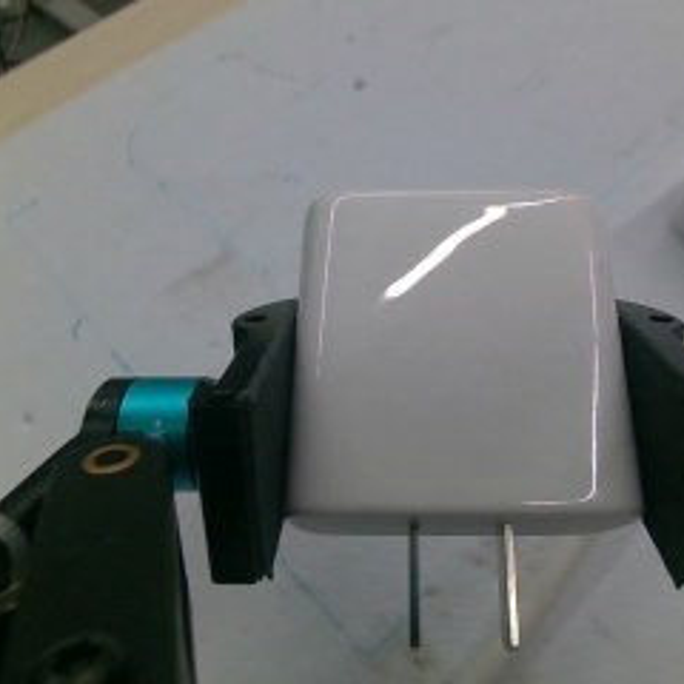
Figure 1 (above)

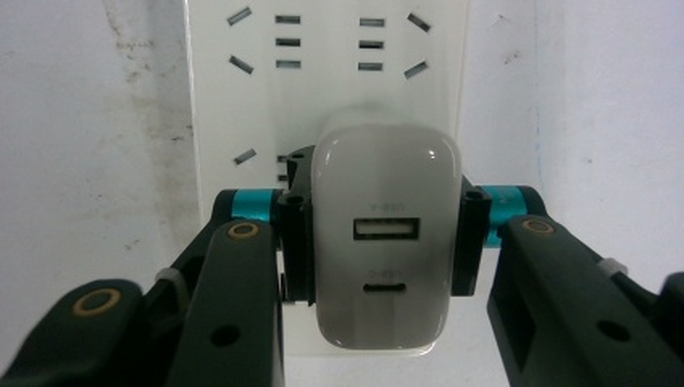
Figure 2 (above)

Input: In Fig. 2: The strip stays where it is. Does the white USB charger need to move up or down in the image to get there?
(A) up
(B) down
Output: A
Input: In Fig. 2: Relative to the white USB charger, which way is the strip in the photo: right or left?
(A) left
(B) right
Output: A
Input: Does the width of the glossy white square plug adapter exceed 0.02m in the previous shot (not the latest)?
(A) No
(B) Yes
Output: B
